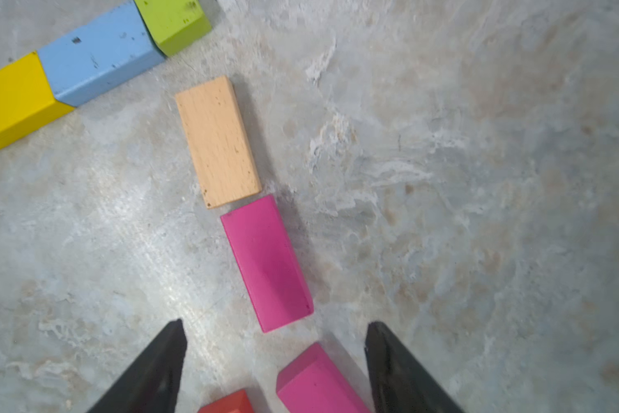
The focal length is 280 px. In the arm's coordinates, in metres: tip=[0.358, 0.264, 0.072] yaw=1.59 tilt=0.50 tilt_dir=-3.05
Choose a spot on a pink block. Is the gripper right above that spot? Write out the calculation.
Pink block: pixel (274, 279)
Where the gripper would land: (285, 290)
Error right in the image ≈ -0.006 m
Error up in the image ≈ 0.004 m
Image right, in the arm's axes = (cos(yaw), sin(yaw)) = (cos(1.59), sin(1.59)) = (-0.019, 1.000)
Image up, in the arm's axes = (-sin(yaw), cos(yaw)) = (-1.000, -0.019)
Move = error right × image right + error up × image up = -0.006 × (-0.019, 1.000) + 0.004 × (-1.000, -0.019) = (-0.004, -0.006) m
Goal = tip + move = (0.358, 0.264) + (-0.004, -0.006) = (0.354, 0.258) m
Distance to move = √((-0.004)² + (-0.006)²) = 0.007 m
Lined up (within 0.02 m)? 0.007 < 0.02, so yes
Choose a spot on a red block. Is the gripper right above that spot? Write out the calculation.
Red block: pixel (238, 408)
Where the gripper would land: (285, 290)
Error right in the image ≈ -0.023 m
Error up in the image ≈ -0.057 m
Image right, in the arm's axes = (cos(yaw), sin(yaw)) = (cos(1.59), sin(1.59)) = (-0.019, 1.000)
Image up, in the arm's axes = (-sin(yaw), cos(yaw)) = (-1.000, -0.019)
Move = error right × image right + error up × image up = -0.023 × (-0.019, 1.000) + (-0.057) × (-1.000, -0.019) = (0.057, -0.022) m
Goal = tip + move = (0.358, 0.264) + (0.057, -0.022) = (0.415, 0.242) m
Distance to move = √(0.057² + (-0.022)²) = 0.061 m
Lined up (within 0.02 m)? 0.061 ≥ 0.02, so no
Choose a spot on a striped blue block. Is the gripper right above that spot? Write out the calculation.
Striped blue block: pixel (107, 52)
Where the gripper would land: (285, 290)
Error right in the image ≈ -0.096 m
Error up in the image ≈ 0.116 m
Image right, in the arm's axes = (cos(yaw), sin(yaw)) = (cos(1.59), sin(1.59)) = (-0.019, 1.000)
Image up, in the arm's axes = (-sin(yaw), cos(yaw)) = (-1.000, -0.019)
Move = error right × image right + error up × image up = -0.096 × (-0.019, 1.000) + 0.116 × (-1.000, -0.019) = (-0.114, -0.098) m
Goal = tip + move = (0.358, 0.264) + (-0.114, -0.098) = (0.244, 0.166) m
Distance to move = √((-0.114)² + (-0.098)²) = 0.150 m
Lined up (within 0.02 m)? 0.150 ≥ 0.02, so no
